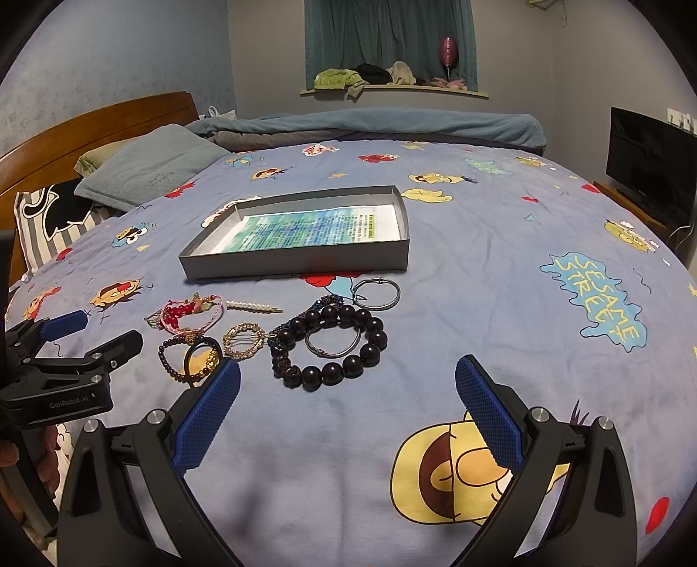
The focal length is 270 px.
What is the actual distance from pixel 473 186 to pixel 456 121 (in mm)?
727

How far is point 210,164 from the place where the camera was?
3.227ft

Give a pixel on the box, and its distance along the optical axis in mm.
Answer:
(296, 264), 295 mm

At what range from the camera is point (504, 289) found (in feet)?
0.783

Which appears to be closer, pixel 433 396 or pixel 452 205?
pixel 433 396

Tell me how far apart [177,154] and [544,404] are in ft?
4.368

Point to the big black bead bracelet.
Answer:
(329, 345)

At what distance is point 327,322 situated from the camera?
9.20 inches

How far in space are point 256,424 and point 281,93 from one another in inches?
101.06

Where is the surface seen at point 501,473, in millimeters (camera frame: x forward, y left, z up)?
(112, -95, -114)

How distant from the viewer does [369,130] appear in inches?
41.84

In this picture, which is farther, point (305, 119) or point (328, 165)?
point (305, 119)

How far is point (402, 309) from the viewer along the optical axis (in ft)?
0.778

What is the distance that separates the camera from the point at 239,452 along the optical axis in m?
0.145

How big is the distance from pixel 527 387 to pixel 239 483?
20.6cm

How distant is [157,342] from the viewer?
0.753ft

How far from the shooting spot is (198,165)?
3.024ft

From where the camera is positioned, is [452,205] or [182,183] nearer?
[452,205]

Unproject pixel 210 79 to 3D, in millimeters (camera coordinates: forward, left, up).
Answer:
(1503, 1100, 1689)
